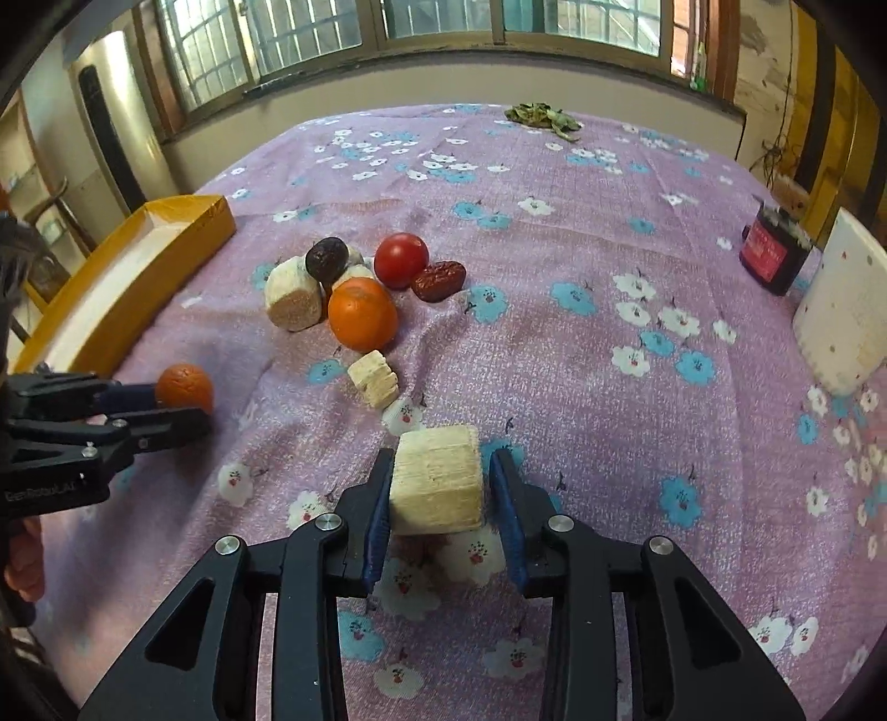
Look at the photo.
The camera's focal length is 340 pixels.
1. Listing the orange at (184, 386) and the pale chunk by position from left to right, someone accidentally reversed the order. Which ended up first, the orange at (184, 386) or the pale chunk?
The pale chunk
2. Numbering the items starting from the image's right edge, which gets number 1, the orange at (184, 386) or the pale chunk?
The pale chunk
